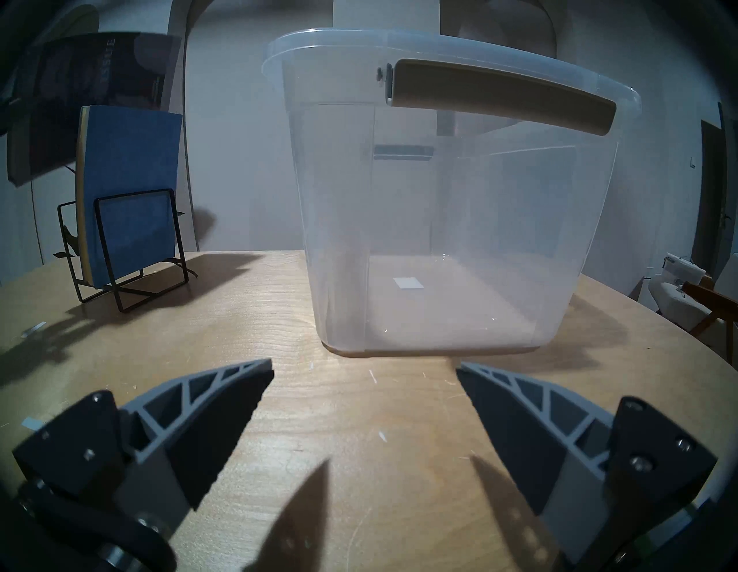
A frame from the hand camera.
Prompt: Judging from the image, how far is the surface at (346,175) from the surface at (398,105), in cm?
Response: about 5.3 cm

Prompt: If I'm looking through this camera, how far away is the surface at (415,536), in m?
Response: about 0.108 m

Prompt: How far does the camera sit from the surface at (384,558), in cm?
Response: about 9.9 cm

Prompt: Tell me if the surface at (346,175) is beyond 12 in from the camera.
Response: no

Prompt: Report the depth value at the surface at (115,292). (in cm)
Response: about 29.5 cm

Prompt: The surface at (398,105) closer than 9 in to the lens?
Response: yes

